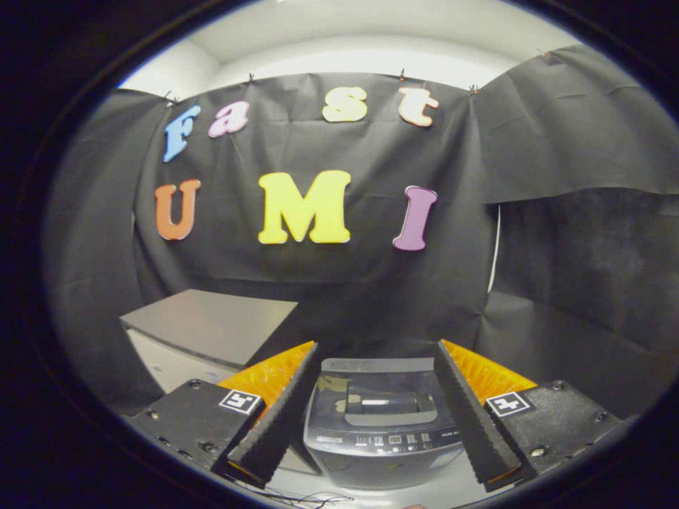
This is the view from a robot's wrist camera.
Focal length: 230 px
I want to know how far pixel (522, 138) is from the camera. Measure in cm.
46.8 cm

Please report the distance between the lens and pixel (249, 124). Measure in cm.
76.8 cm

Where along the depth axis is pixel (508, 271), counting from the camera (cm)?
69.4 cm

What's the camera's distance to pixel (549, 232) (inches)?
18.9 in

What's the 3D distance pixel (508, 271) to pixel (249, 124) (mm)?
1284 mm

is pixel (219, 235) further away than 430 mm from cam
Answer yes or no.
yes

